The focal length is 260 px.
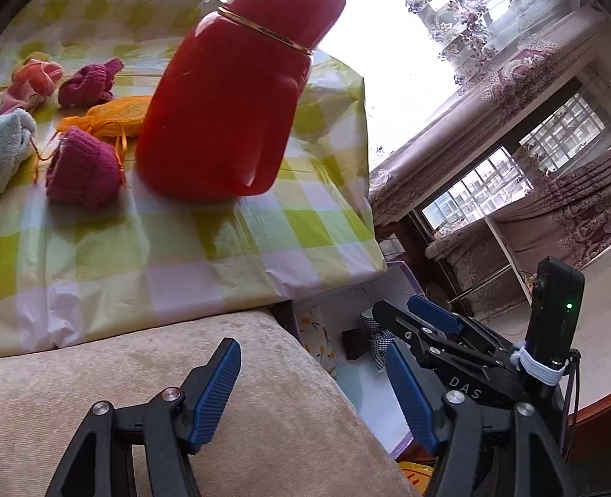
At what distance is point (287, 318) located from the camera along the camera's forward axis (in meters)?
0.269

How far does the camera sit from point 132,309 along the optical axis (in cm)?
15.2

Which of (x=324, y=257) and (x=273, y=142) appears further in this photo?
(x=324, y=257)

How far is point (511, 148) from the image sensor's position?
4.913ft

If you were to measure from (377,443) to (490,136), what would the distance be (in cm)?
150.5

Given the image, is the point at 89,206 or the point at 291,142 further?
the point at 291,142

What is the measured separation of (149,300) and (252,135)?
14.7 cm

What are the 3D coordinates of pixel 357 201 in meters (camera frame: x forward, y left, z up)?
(0.412, -0.083, 0.077)

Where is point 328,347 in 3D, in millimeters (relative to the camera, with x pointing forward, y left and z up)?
(379, -36, -151)

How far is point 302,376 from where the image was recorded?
0.162m

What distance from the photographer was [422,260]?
80.44 inches

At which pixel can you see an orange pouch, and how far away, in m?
[116, 116], 0.194 m

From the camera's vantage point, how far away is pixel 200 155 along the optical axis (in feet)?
0.641

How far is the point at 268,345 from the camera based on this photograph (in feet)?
0.565

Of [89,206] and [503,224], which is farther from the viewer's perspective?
[503,224]

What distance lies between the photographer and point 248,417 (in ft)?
0.372

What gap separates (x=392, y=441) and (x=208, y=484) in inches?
12.21

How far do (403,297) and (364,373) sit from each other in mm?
174

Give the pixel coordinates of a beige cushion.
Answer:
[281, 420]
